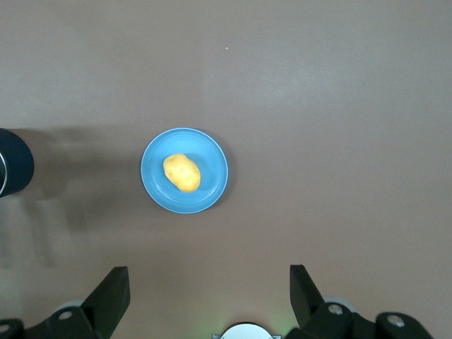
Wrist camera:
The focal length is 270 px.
- How far away is the yellow potato from the hand's fingertips (centimeters)? Digits only.
= 42.1
